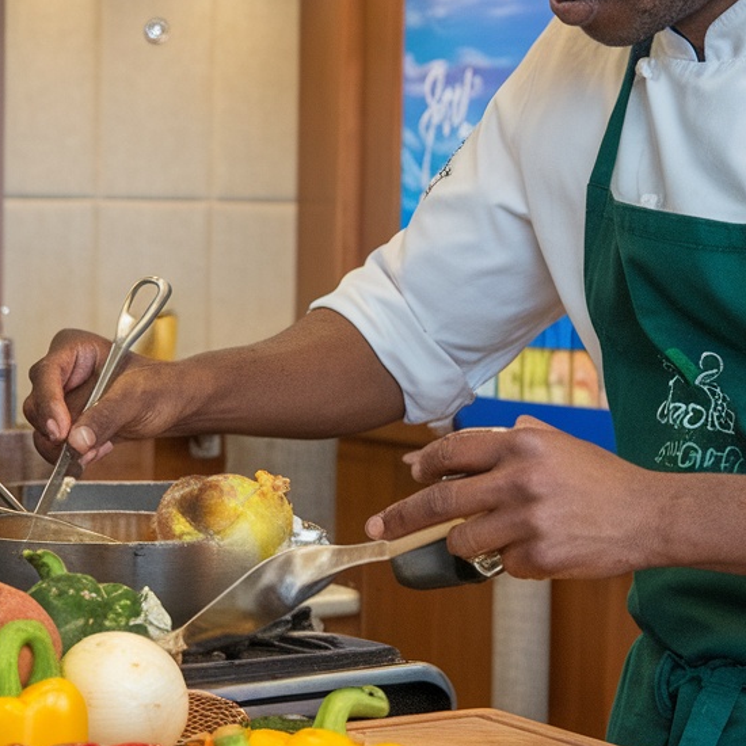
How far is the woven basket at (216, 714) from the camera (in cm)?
137.7
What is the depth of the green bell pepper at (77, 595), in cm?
140.2
